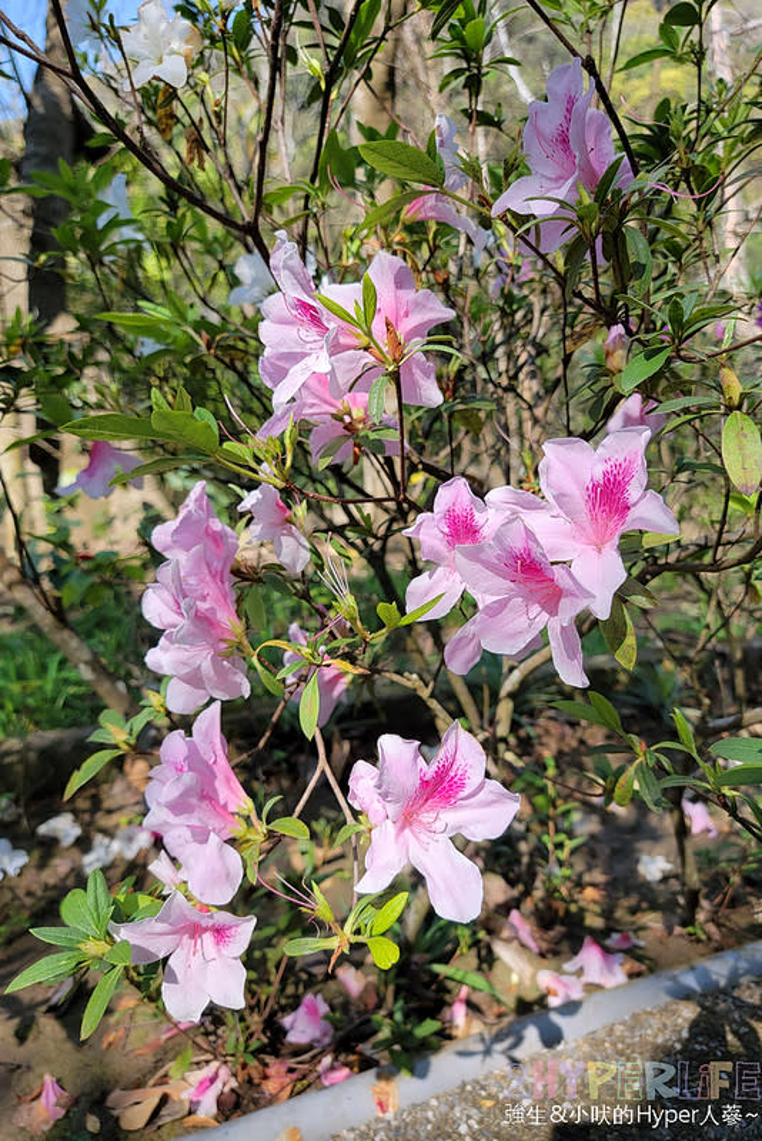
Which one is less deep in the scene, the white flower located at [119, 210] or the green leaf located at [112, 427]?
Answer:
The green leaf is closest.
